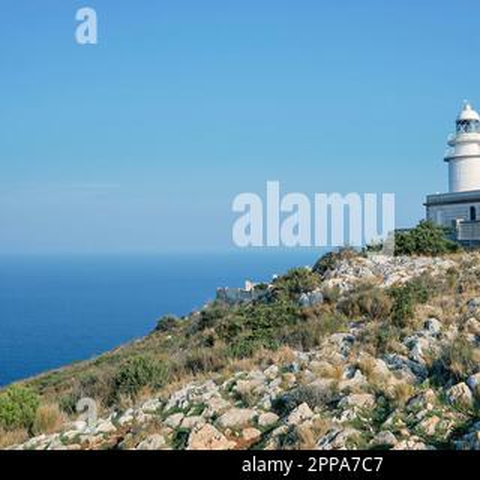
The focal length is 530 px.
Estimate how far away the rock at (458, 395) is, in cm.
652.9
